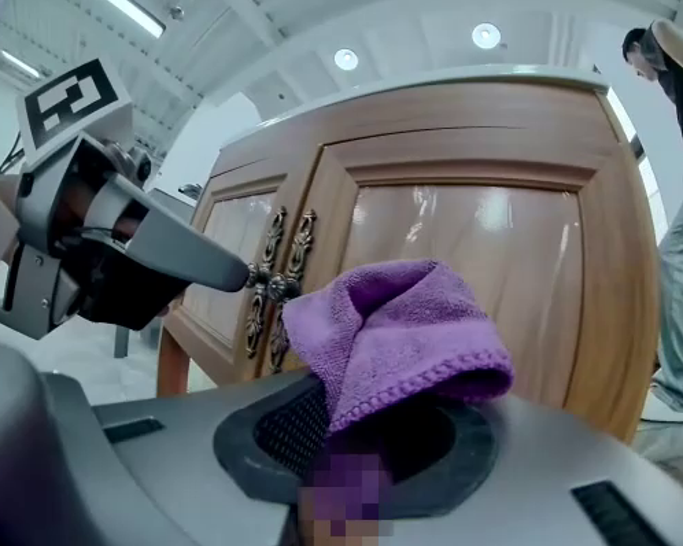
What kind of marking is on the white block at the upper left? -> A black-and-white square fiducial marker
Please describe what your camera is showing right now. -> A purple cloth is bunched up close to my camera, in front of a wooden cabinet with two doors and ornate dark metal handles. A grey robotic gripper with a black-and-white marker is on the left, and part of a person is visible at the right edge. Overhead there is a white ceiling with several lights.
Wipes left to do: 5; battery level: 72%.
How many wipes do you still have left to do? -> I have 5 wipes left to do.
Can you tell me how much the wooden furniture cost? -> I can't tell its price from the photo.
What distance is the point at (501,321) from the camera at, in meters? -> The range from the camera to the point at (501,321) is 0.101 m.
